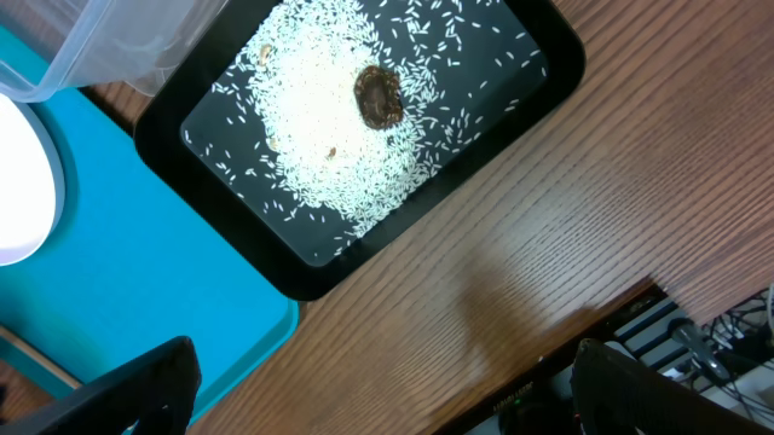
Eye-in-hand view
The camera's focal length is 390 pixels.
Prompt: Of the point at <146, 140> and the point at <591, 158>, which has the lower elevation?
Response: The point at <591, 158>

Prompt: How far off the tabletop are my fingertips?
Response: 22.8 cm

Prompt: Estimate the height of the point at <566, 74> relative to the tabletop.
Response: 2.1 cm

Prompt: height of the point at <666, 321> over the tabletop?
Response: 1.7 cm

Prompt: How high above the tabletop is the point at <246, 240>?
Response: 2.5 cm

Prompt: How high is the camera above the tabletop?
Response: 30.4 cm

